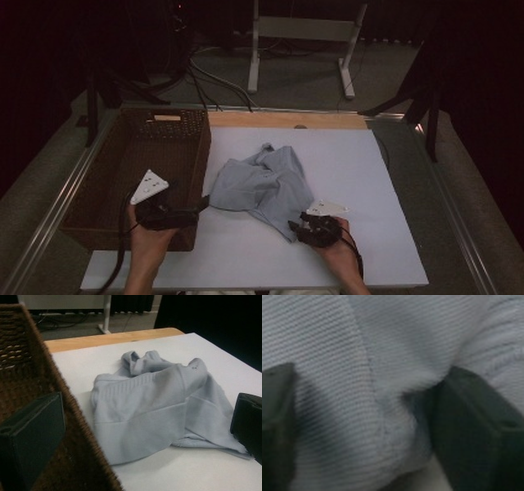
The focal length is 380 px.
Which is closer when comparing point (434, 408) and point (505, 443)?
point (505, 443)

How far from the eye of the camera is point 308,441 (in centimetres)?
8.5

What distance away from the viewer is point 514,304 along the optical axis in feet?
0.35

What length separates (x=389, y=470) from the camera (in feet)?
0.31

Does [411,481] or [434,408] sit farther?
[411,481]

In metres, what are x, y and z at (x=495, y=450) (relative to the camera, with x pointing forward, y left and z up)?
(0.071, -0.017, -0.010)

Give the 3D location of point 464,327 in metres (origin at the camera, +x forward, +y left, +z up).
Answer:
(0.093, -0.016, 0.016)

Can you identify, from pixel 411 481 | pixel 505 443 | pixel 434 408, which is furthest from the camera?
pixel 411 481

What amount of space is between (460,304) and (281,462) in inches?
2.15

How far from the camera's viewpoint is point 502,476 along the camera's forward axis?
72 mm

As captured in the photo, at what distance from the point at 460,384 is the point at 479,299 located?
25 millimetres

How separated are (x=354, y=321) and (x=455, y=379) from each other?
28 millimetres

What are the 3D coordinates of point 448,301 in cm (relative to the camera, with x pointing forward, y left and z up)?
(9.0, -1.2, 2.1)

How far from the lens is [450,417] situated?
85 millimetres

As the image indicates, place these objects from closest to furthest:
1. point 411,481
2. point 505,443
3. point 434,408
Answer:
point 505,443
point 434,408
point 411,481

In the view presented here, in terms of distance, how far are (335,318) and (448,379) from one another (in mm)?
31

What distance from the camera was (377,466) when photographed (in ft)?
0.30

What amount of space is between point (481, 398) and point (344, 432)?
0.110ft

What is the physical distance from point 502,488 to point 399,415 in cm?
2.6

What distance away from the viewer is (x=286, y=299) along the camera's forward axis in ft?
0.32

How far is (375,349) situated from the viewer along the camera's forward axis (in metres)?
0.09

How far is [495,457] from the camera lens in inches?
2.80
